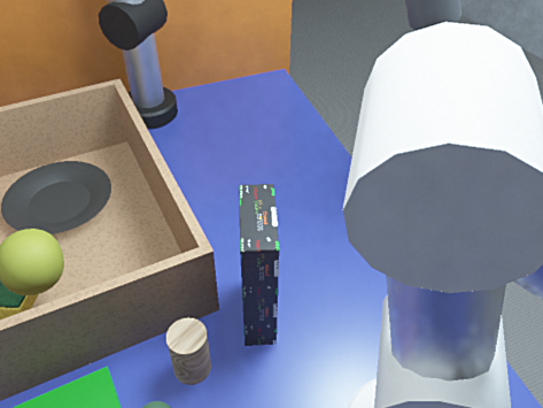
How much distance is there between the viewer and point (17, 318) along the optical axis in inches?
21.59

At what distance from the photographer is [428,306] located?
0.334m

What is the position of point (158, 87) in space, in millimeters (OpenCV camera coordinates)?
(-198, -205, 937)

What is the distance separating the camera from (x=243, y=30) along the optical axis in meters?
1.017

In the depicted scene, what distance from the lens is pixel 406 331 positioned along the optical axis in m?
0.371

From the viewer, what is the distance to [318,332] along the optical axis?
0.675m

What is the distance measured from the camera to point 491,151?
0.222 metres

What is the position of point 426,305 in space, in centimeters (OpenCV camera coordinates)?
(9.7, 6.3, 33.4)

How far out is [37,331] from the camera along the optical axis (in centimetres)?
56.5

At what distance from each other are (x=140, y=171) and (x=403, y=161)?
2.294 ft

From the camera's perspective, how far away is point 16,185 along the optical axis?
83.1cm

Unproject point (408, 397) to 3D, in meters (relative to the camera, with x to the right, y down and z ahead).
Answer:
(0.100, 0.140, 0.389)

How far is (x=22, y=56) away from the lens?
0.900 m
